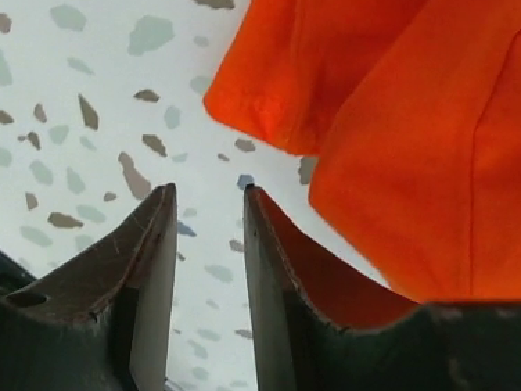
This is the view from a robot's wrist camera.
the orange cloth at pixel column 441, row 40 horizontal offset from tool tip:
6 centimeters to the right
forward distance from the jaw tips along the approach axis to the orange cloth at pixel column 441, row 40:
3 centimeters
